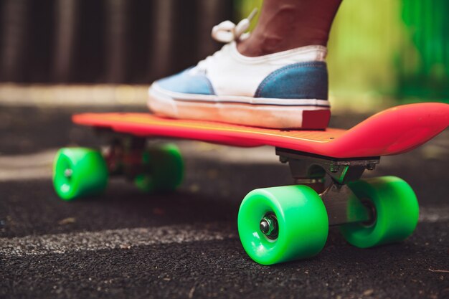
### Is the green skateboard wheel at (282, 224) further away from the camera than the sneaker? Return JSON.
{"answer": false}

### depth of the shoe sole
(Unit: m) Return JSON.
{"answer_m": 0.719}

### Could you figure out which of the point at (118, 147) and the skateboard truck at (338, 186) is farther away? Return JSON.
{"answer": "point at (118, 147)"}

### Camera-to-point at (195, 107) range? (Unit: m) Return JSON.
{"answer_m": 0.758}

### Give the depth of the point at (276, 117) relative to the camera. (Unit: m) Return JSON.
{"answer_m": 0.696}

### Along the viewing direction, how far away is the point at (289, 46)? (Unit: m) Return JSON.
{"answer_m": 0.701}

